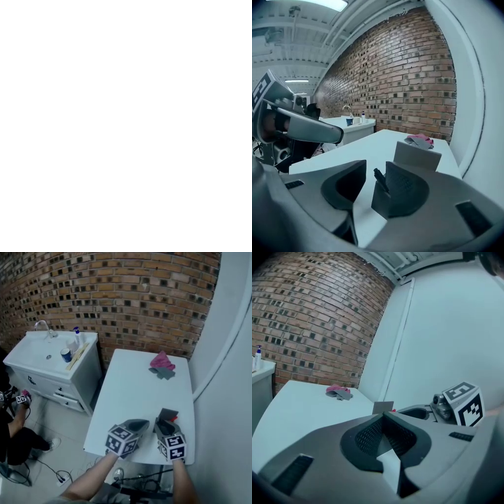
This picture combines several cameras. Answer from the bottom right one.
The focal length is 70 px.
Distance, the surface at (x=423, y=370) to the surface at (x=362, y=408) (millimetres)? 426
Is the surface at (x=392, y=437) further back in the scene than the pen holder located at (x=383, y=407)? No.
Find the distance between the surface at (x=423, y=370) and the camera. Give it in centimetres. 36.9
